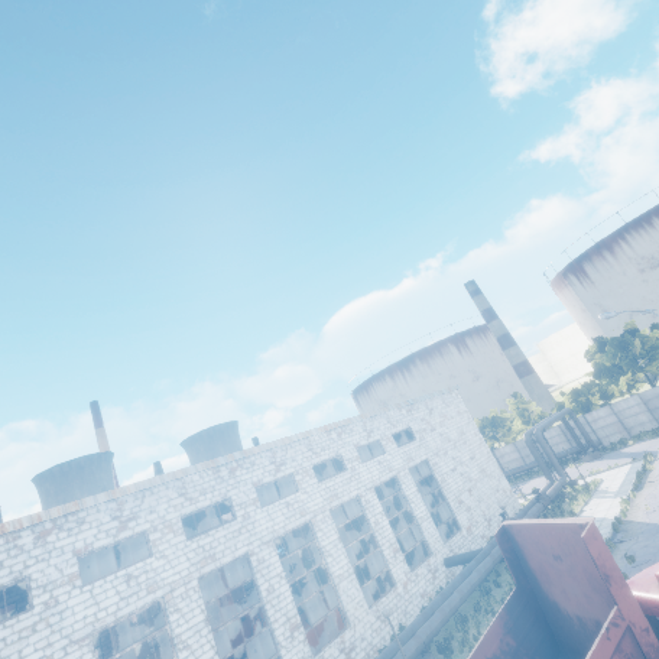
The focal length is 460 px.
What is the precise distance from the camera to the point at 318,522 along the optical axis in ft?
86.3

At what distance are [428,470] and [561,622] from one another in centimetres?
2683

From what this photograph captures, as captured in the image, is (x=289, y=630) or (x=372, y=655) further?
(x=372, y=655)

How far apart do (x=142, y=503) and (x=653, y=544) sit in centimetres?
2367

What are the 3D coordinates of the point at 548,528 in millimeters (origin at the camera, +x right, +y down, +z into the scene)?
(4376, 4012, 10293)

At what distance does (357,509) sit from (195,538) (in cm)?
1231

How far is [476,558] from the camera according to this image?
2908cm

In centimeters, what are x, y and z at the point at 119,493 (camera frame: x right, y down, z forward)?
(-883, 679, 1918)

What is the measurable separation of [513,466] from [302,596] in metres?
32.6

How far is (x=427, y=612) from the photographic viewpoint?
24.0m

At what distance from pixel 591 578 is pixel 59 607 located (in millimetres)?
16579

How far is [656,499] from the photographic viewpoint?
3037 cm

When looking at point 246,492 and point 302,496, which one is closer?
point 246,492

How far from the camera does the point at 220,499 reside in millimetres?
22689

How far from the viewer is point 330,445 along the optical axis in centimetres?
2993

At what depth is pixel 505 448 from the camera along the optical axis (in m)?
61.1

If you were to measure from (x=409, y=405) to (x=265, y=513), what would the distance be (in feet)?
58.6

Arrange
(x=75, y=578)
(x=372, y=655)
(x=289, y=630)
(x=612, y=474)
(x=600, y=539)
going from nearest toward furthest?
(x=600, y=539), (x=75, y=578), (x=289, y=630), (x=372, y=655), (x=612, y=474)

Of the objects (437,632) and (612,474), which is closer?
(437,632)

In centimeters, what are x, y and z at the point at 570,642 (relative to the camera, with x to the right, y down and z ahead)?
(488, 642, 1071)

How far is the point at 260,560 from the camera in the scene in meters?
22.7

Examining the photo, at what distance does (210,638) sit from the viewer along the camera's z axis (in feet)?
63.9

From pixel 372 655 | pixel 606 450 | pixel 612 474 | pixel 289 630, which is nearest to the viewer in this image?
pixel 289 630
